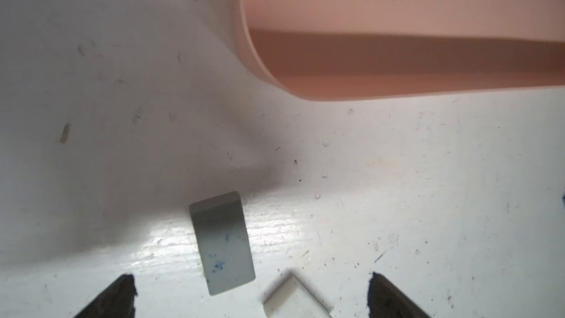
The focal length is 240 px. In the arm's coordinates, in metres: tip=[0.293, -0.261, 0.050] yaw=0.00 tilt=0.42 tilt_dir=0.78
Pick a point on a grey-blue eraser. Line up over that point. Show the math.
Grey-blue eraser: pixel (225, 242)
Spot straight below the gripper: (233, 248)
Offset right in the image ≈ -0.004 m
Offset up in the image ≈ 0.004 m
Image right, in the arm's axes = (cos(yaw), sin(yaw)) = (cos(0.00), sin(0.00)) = (1.000, 0.000)
Image up, in the arm's axes = (-sin(yaw), cos(yaw)) = (0.000, 1.000)
Move = offset right * image right + offset up * image up = -0.004 * (1.000, 0.000) + 0.004 * (0.000, 1.000) = (-0.004, 0.004) m
Target = tip + move = (0.293, -0.261) + (-0.004, 0.004) = (0.289, -0.257) m
Distance to move = sqrt((-0.004)^2 + 0.004^2) = 0.006 m
Lined up to begin with (within 0.02 m)? 0.006 < 0.02, so yes
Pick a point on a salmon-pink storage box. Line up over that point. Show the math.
Salmon-pink storage box: pixel (390, 31)
Spot straight below the gripper: (233, 248)
Offset right in the image ≈ 0.086 m
Offset up in the image ≈ 0.101 m
Image right, in the arm's axes = (cos(yaw), sin(yaw)) = (cos(0.00), sin(0.00)) = (1.000, 0.000)
Image up, in the arm's axes = (-sin(yaw), cos(yaw)) = (0.000, 1.000)
Move = offset right * image right + offset up * image up = 0.086 * (1.000, 0.000) + 0.101 * (0.000, 1.000) = (0.086, 0.101) m
Target = tip + move = (0.293, -0.261) + (0.086, 0.101) = (0.379, -0.160) m
Distance to move = sqrt(0.086^2 + 0.101^2) = 0.133 m
Lined up to begin with (within 0.02 m)? 0.133 >= 0.02, so no
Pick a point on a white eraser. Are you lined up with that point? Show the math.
White eraser: pixel (299, 311)
Spot straight below the gripper: (233, 248)
Offset right in the image ≈ 0.038 m
Offset up in the image ≈ -0.043 m
Image right, in the arm's axes = (cos(yaw), sin(yaw)) = (cos(0.00), sin(0.00)) = (1.000, 0.000)
Image up, in the arm's axes = (-sin(yaw), cos(yaw)) = (0.000, 1.000)
Move = offset right * image right + offset up * image up = 0.038 * (1.000, 0.000) + (-0.043) * (0.000, 1.000) = (0.038, -0.043) m
Target = tip + move = (0.293, -0.261) + (0.038, -0.043) = (0.331, -0.304) m
Distance to move = sqrt(0.038^2 + (-0.043)^2) = 0.057 m
Lined up (within 0.02 m)? 0.057 >= 0.02, so no
